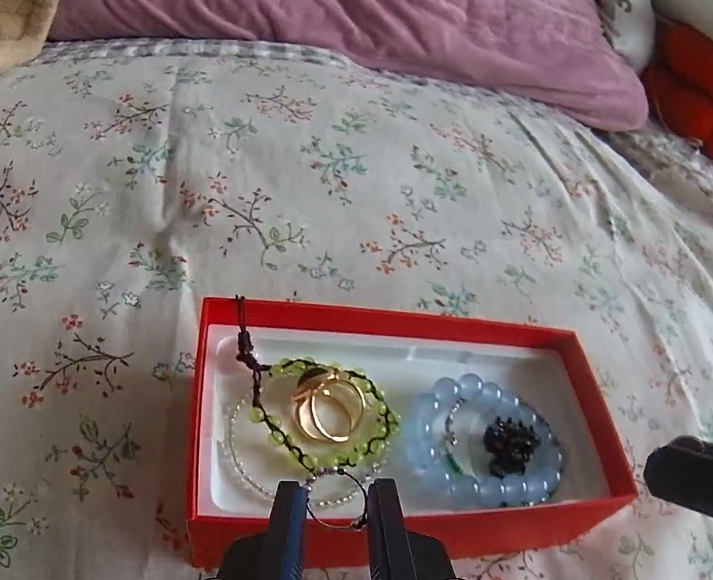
(1) Length of the straight line joining pixel (655, 136) and pixel (492, 125)?
a. 24.4 cm b. 39.9 cm c. 65.3 cm d. 106.9 cm
Solution: b
(2) Tell me the distance from the viewpoint to pixel (514, 247).
a. 7.7 cm b. 35.7 cm c. 3.6 cm d. 16.6 cm
Solution: b
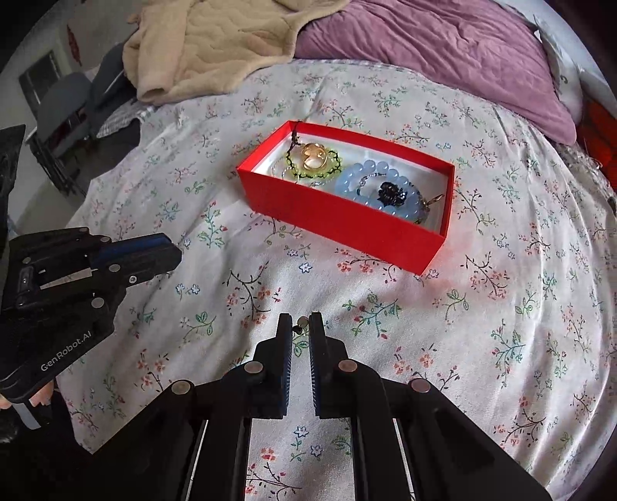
(3) Length of the straight line joining pixel (259, 126) and pixel (432, 198)?
a. 27.5 cm b. 12.8 cm c. 59.0 cm
Solution: a
(4) Tell me the distance from the viewpoint to pixel (259, 126).
a. 15.8 cm b. 32.0 cm
Solution: b
